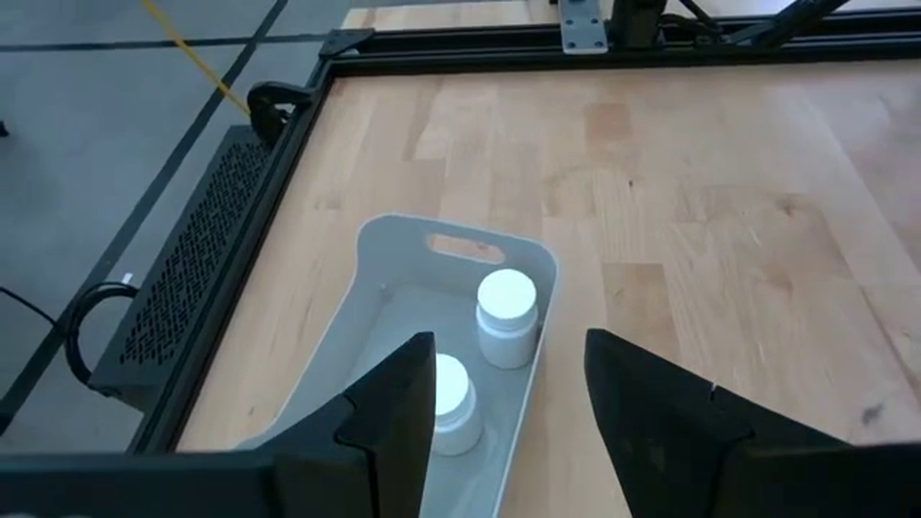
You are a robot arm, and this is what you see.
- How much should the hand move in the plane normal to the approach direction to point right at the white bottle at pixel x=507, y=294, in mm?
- right: 15 mm / down: 58 mm
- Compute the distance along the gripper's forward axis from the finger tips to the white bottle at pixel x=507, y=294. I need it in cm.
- approx. 16.2 cm
